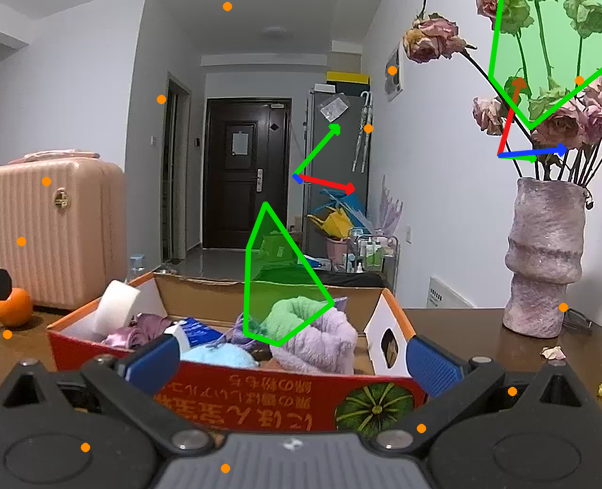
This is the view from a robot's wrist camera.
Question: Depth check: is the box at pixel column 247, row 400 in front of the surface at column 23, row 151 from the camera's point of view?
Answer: Yes

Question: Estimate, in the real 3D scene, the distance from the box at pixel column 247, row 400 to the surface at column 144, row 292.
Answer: 267mm

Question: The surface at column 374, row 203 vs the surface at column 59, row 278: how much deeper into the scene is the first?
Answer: 2298mm

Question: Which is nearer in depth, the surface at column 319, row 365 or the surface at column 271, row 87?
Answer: The surface at column 319, row 365

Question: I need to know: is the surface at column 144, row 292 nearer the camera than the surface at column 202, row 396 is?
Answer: No

